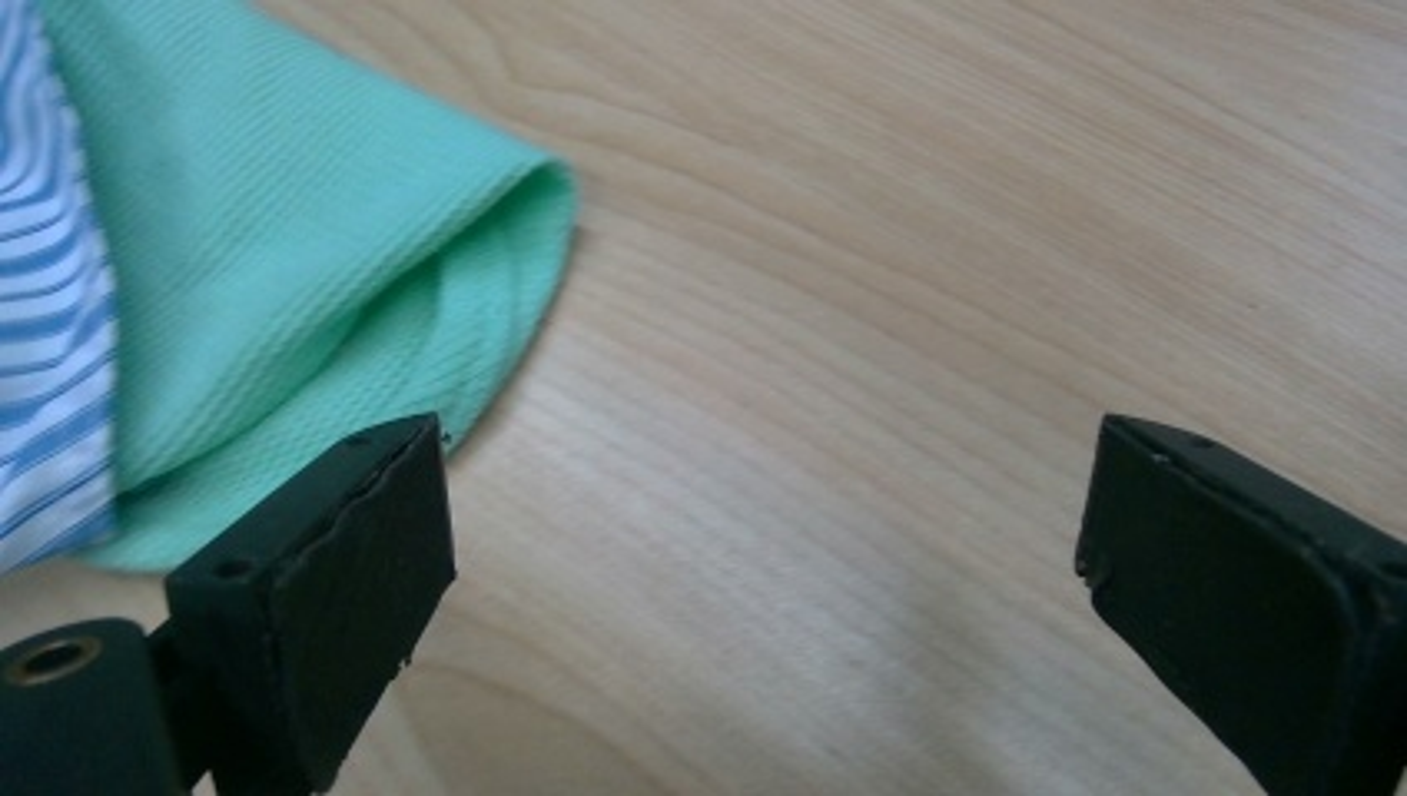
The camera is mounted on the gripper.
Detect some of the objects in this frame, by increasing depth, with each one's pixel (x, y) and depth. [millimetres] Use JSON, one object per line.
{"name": "blue striped cloth", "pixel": [58, 336], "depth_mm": 135}
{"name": "green cloth", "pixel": [310, 250], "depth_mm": 144}

